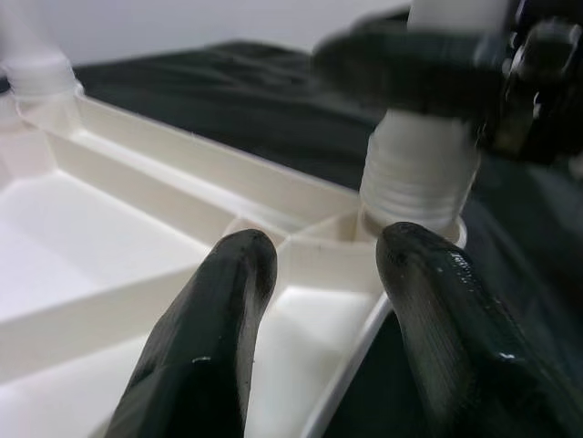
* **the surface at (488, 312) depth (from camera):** 6 cm
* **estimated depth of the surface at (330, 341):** 16 cm
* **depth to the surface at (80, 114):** 32 cm
